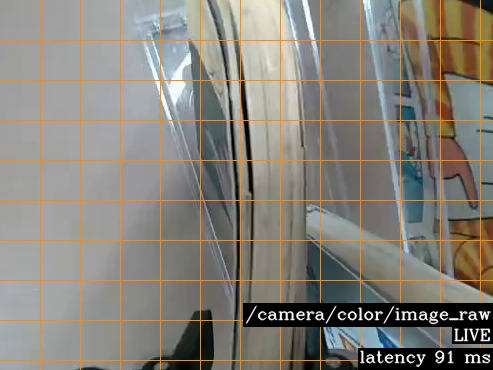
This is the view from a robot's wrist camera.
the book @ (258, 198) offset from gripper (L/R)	right: 0.3 cm
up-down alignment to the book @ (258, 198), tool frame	up: 5.9 cm
